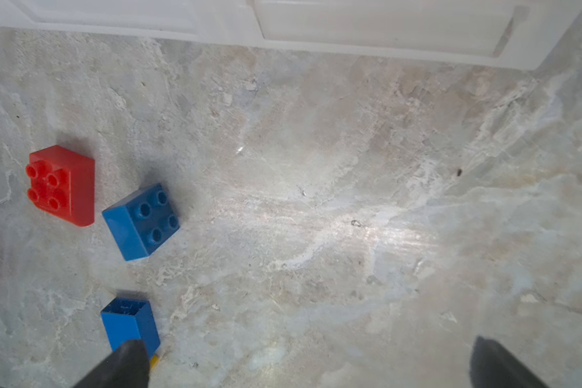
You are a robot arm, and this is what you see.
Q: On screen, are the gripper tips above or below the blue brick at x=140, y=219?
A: The gripper tips appear below the blue brick at x=140, y=219 in the picture.
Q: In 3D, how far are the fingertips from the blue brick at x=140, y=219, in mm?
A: The blue brick at x=140, y=219 is 149 mm away.
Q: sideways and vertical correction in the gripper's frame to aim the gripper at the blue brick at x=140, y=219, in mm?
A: Move 98 mm to the left and 33 mm down.
